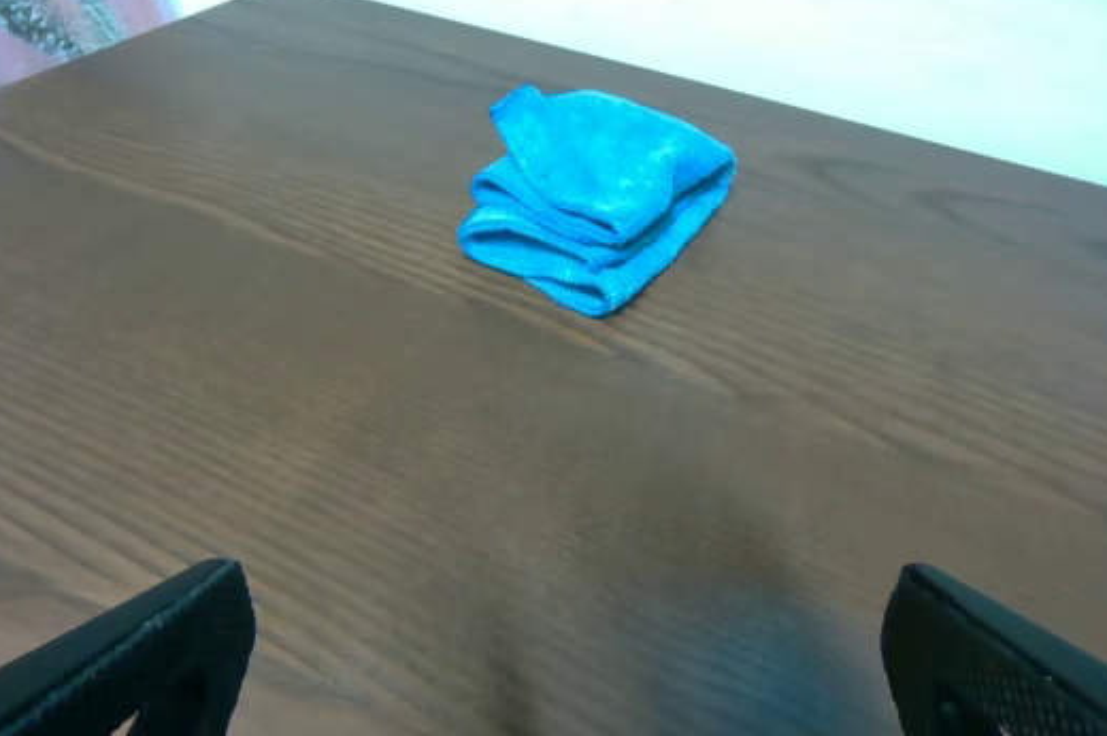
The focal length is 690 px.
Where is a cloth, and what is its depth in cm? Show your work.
Location: (603, 190)
Edge pixels: (489, 163), (689, 238)
Size in the image = √((689 - 489)² + (238 - 163)²) = 214 px
True size ≈ 11.8 cm
Distance = focal length · true size / size in the image = 690 · 11.8 / 214 = 38.0 cm
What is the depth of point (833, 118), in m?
0.558
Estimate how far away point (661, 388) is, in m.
0.320
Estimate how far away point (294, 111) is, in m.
0.476
